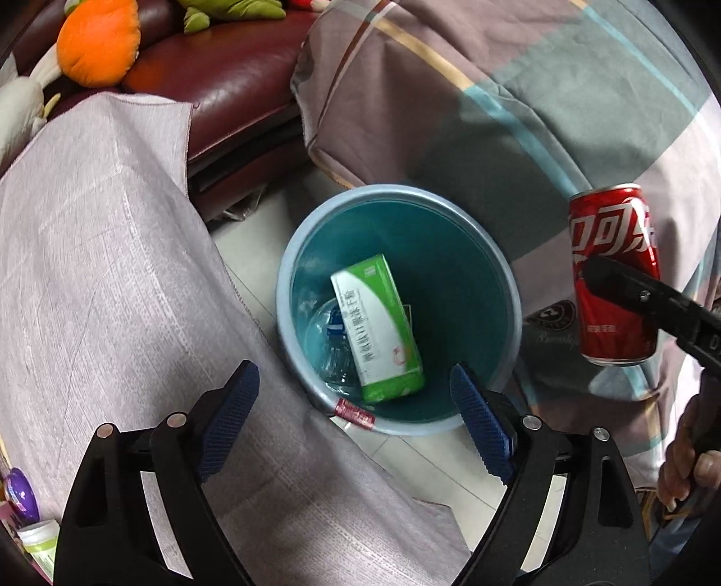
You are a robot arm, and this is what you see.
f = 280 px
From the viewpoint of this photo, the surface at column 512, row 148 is 18 cm away.
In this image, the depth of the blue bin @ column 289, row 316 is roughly 20 cm.
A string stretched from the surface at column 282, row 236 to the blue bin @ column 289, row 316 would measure 55 cm.
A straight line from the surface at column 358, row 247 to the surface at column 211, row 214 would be 39 cm long.
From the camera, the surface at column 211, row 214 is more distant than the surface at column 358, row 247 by 20 cm.
